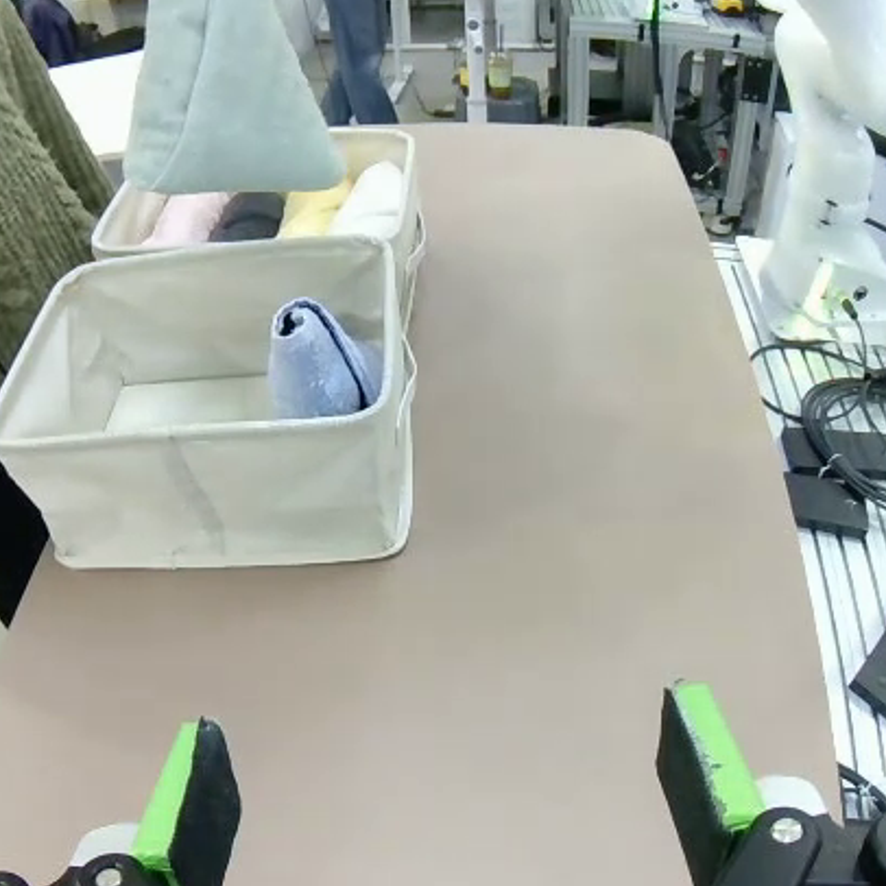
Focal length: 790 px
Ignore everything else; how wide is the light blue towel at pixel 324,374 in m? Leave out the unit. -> 0.066
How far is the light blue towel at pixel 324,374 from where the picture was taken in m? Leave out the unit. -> 0.487
